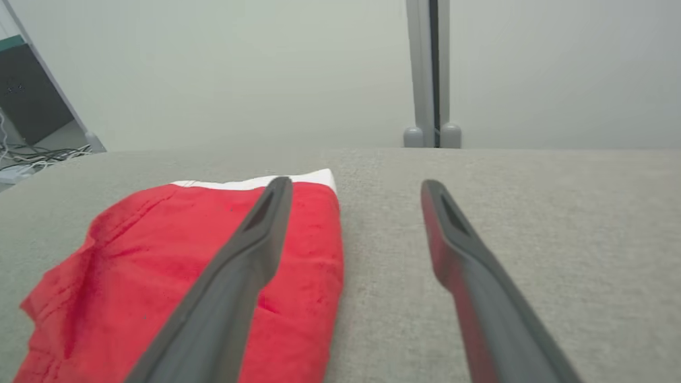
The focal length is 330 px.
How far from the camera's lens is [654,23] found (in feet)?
1.36

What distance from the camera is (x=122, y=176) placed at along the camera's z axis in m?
0.43

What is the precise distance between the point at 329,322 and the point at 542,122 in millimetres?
559

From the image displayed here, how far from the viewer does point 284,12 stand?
57.7 centimetres

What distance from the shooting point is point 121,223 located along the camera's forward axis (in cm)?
22.0

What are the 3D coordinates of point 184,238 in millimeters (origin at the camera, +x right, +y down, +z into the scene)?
(-96, 29, 209)

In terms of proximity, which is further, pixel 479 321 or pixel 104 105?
pixel 104 105

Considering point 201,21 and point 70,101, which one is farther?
point 70,101

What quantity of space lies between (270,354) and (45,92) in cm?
232.0

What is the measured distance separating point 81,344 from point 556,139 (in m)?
0.67

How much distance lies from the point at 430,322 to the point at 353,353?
45 millimetres

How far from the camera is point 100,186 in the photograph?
41.5 centimetres

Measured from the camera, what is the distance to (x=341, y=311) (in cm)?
20.2

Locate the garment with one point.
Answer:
(186, 274)

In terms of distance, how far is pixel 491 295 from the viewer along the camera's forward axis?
0.07m

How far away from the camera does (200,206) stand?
23.8cm

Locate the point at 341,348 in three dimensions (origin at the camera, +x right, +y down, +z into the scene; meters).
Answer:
(0.001, 0.085, 0.184)

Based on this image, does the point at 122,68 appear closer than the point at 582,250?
No
